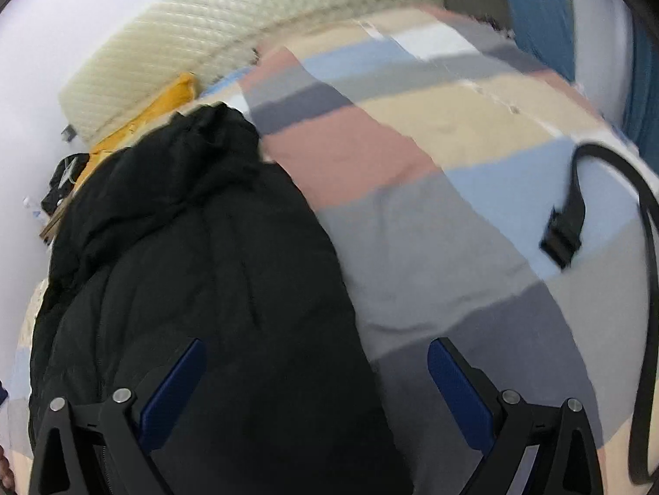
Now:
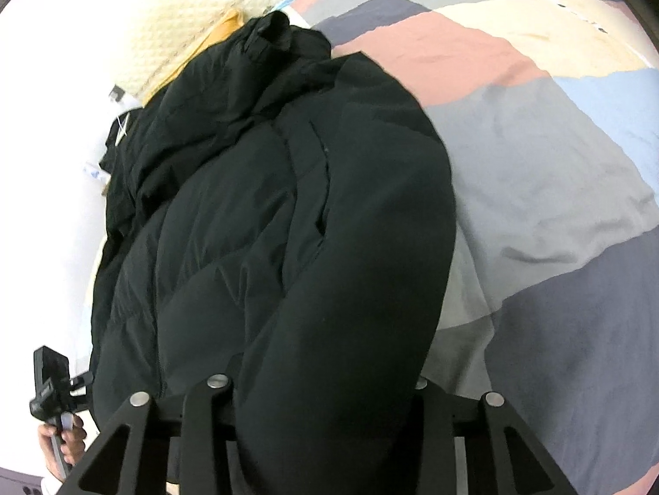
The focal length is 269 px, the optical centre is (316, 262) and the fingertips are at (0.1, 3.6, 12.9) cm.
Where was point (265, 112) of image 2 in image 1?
[197, 199]
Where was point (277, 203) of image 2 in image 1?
[199, 286]
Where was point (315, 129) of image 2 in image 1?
[233, 224]
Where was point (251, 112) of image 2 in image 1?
[185, 198]
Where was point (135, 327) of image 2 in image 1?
[77, 374]
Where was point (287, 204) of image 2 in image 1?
[207, 287]
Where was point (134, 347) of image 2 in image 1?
[76, 391]
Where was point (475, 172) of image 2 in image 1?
[355, 265]
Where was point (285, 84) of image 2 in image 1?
[215, 178]
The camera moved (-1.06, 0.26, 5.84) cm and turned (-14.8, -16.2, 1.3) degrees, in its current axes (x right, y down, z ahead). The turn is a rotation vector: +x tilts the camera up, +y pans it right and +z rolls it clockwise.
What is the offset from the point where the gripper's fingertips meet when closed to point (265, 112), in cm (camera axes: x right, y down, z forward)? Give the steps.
In image 1: (197, 199)
Lens distortion: too large to triangulate
Estimated depth ≈ 24.4 cm
Right of the camera ≈ -5.3 cm
Down from the camera ≈ -15.5 cm
From the fingertips = (right, down, depth) − fingertips = (-5.3, -15.5, 24.4) − (0.1, 3.6, 12.9) = (-5.4, -19.1, 11.5) cm
Would closing now pinch that exact spot? no
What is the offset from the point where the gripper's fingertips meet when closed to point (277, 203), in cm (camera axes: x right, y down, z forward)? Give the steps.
In image 1: (199, 286)
Lens distortion: too large to triangulate
Estimated depth ≈ 17.3 cm
Right of the camera = (x − centre x) × depth / focal length = (277 − 316) × 17.3 / 269 = -2.5 cm
Down from the camera = (y − centre y) × depth / focal length = (203 − 262) × 17.3 / 269 = -3.8 cm
From the fingertips = (right, down, depth) − fingertips = (-2.5, -3.8, 17.3) − (0.1, 3.6, 12.9) = (-2.6, -7.4, 4.4) cm
Would closing now pinch that exact spot? no
